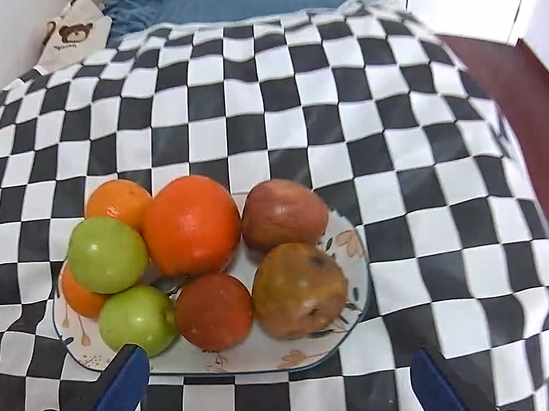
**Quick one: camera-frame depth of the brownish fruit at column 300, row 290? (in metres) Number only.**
0.211

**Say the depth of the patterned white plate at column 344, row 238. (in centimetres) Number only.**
27.6

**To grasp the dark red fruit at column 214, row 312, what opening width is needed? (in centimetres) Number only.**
5.6

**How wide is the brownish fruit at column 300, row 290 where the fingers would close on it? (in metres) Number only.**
0.065

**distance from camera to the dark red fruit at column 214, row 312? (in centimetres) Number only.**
21.9

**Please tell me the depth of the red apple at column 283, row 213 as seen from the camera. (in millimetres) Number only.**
242

